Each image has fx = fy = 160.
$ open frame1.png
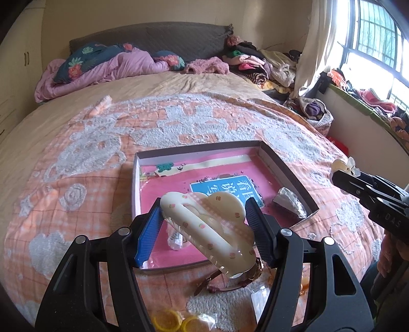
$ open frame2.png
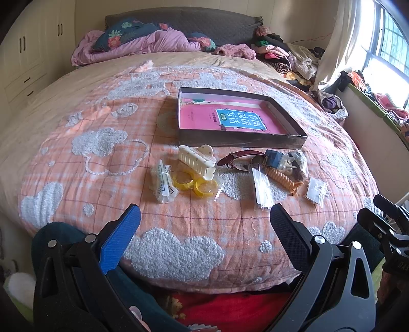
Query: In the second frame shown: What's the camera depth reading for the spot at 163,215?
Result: 209mm
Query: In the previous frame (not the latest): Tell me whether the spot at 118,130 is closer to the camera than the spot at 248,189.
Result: No
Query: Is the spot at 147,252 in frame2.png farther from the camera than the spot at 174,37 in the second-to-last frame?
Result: No
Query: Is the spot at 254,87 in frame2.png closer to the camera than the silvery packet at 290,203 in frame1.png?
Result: No
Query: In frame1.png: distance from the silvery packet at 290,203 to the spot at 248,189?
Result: 89mm
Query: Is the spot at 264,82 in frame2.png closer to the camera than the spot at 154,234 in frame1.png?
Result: No
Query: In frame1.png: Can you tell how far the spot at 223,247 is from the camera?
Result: 84mm
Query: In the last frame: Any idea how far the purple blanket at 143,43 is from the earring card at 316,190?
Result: 1645mm
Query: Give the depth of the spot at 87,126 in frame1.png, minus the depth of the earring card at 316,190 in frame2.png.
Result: 176mm
